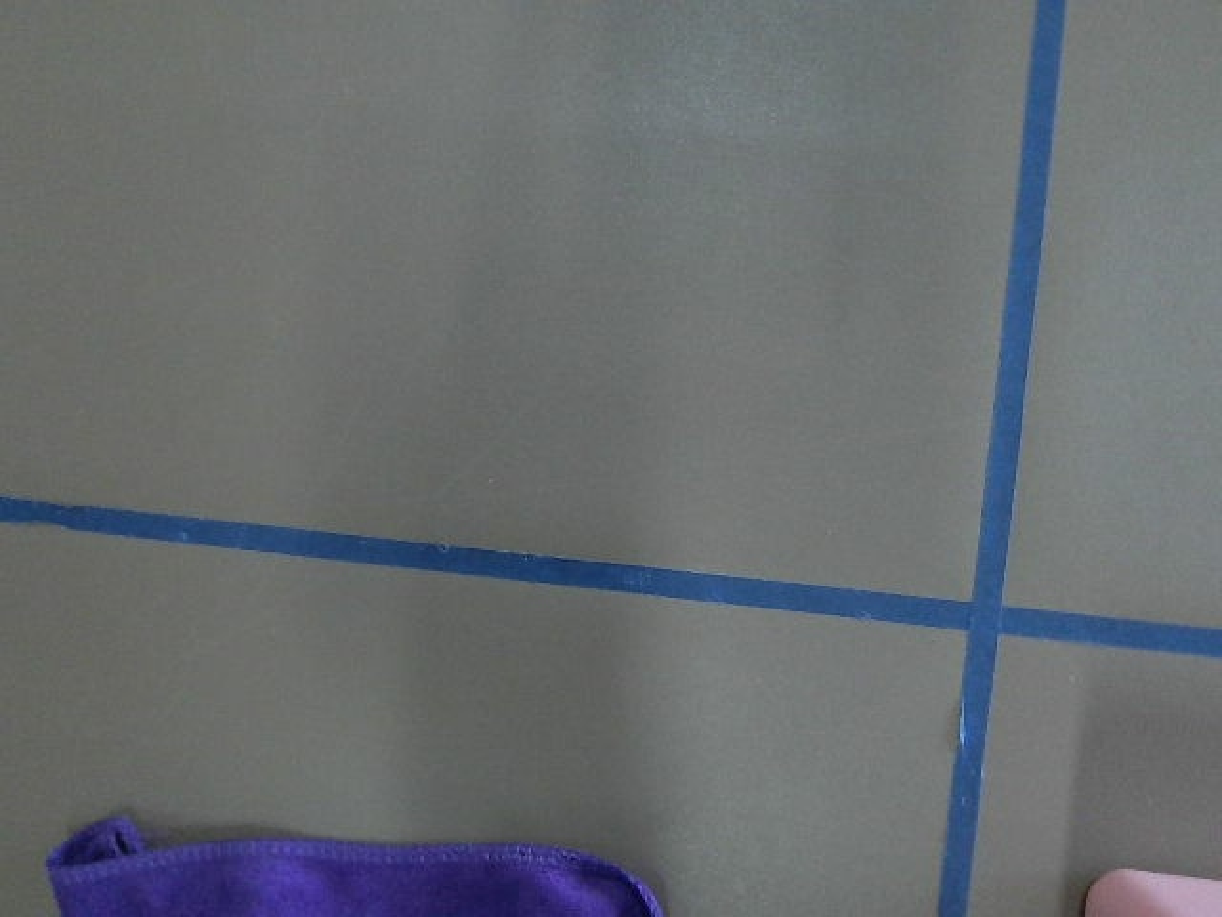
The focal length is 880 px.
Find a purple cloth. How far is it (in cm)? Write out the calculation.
Location: (104, 874)
Edges: (48, 867), (617, 867)
Apparent size = 617 − 48 = 569 px
Real size ≈ 20.6 cm
Distance from the camera = focal length × real size / apparent size = 880 × 20.6 / 569 = 31.9 cm
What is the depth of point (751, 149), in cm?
31.2
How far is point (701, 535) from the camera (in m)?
0.31
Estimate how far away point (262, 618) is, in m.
0.33
